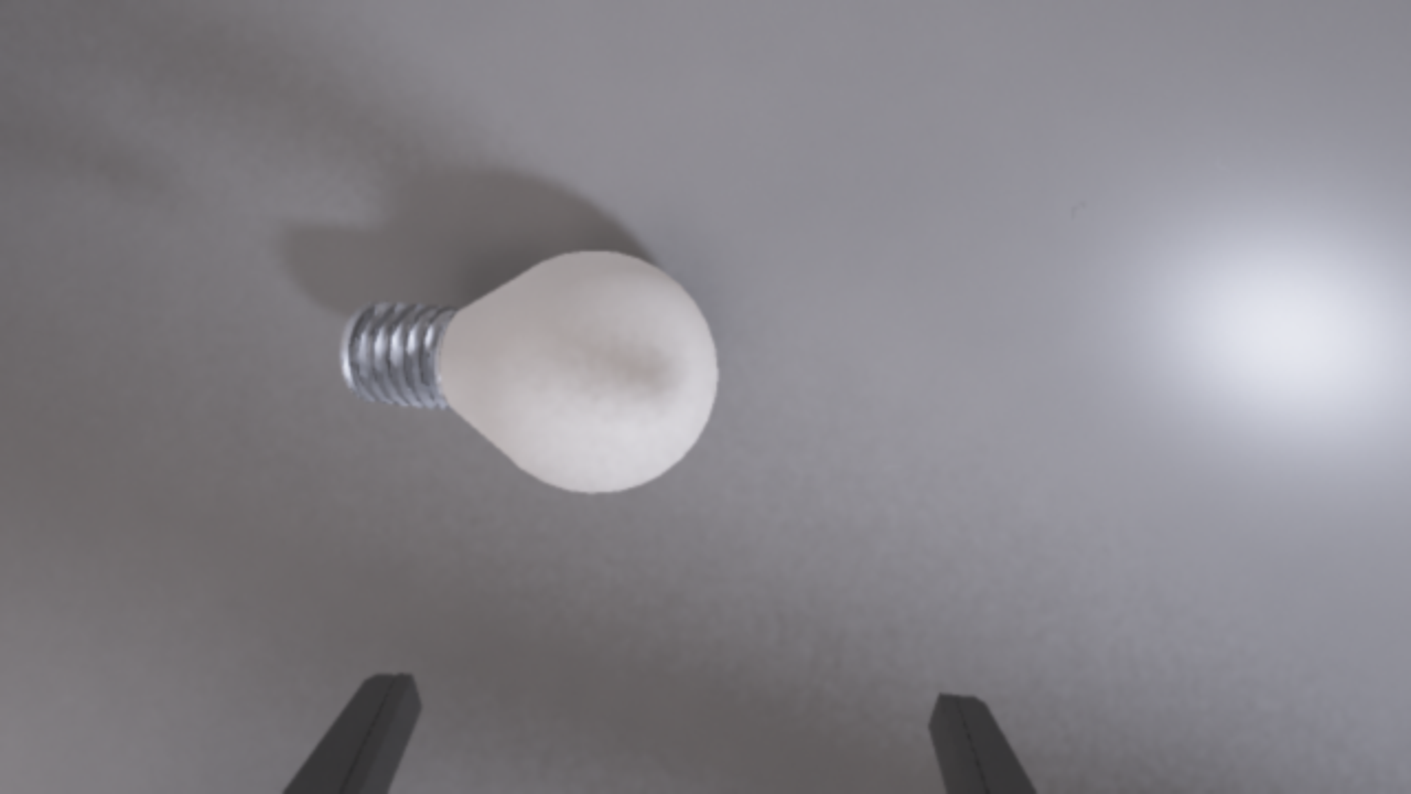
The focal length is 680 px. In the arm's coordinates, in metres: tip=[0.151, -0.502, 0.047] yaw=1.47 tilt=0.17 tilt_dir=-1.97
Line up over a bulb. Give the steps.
Bulb: at (554, 367)
Spot straight below the gripper: (758, 372)
Error right in the picture: about -0.036 m
Error up in the picture: about 0.022 m
Picture right, in the arm's axes = (cos(yaw), sin(yaw)) = (cos(1.47), sin(1.47)) = (0.101, 0.995)
Picture up, in the arm's axes = (-sin(yaw), cos(yaw)) = (-0.995, 0.101)
Move = error right * picture right + error up * picture up = -0.036 * (0.101, 0.995) + 0.022 * (-0.995, 0.101) = (-0.026, -0.034) m
Goal = tip + move = (0.151, -0.502) + (-0.026, -0.034) = (0.125, -0.536) m
Length of the move = sqrt((-0.026)^2 + (-0.034)^2) = 0.043 m
Lined up already (within 0.02 m)? 0.043 >= 0.02, so no
